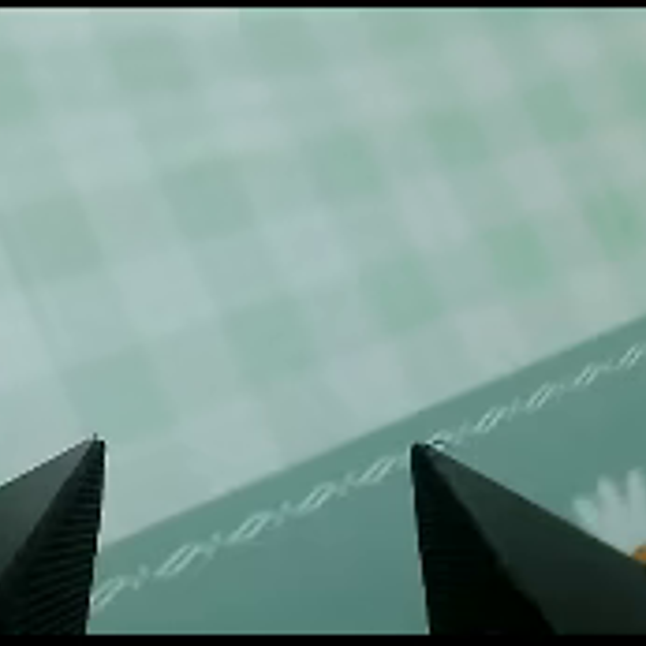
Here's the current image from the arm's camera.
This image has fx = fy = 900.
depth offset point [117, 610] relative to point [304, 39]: -139 mm
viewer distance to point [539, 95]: 564 mm
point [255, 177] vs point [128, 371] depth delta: 61 mm
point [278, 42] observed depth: 488 mm
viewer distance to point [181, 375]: 399 mm
